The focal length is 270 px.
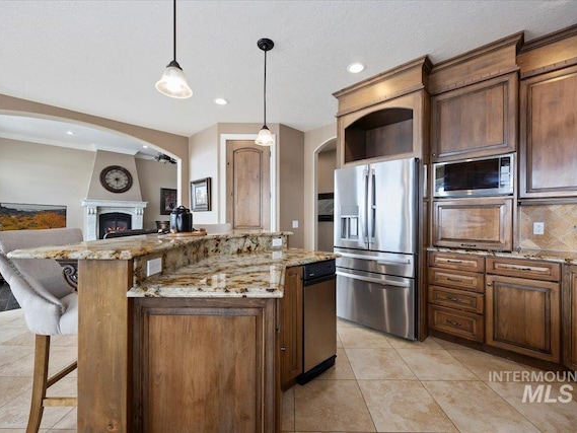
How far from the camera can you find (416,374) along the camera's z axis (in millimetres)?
2017

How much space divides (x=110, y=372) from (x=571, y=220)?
11.2 feet

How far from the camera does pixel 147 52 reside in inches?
95.6

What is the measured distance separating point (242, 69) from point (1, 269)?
2.43 metres

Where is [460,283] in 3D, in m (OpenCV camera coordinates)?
(1.56, 0.61, 2.40)

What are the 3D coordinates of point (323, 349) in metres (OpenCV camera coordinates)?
(0.27, 1.00, 2.01)

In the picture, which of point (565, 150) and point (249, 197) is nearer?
point (565, 150)

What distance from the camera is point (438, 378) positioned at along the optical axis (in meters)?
1.96

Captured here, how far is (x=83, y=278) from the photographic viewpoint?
1.08 meters

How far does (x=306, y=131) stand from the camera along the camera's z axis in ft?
14.9

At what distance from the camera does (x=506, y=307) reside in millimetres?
2176

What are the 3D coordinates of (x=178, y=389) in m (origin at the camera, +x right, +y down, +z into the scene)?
(-0.45, 0.72, 1.10)

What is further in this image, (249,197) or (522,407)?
(249,197)

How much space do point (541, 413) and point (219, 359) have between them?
1.99m

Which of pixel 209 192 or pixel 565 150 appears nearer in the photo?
pixel 565 150

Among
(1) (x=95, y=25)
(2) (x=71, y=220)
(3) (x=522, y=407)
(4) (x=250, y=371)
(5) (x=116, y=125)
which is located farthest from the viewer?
(2) (x=71, y=220)

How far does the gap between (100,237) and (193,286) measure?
7153 mm

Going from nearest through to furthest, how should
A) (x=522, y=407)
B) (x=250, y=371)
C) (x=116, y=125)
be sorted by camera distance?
1. (x=250, y=371)
2. (x=522, y=407)
3. (x=116, y=125)

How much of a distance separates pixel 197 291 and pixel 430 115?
8.95 ft

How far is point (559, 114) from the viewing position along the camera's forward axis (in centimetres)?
214

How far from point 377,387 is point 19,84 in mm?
4699

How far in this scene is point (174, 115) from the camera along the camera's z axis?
3.94 m

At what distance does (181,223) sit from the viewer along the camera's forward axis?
178 cm
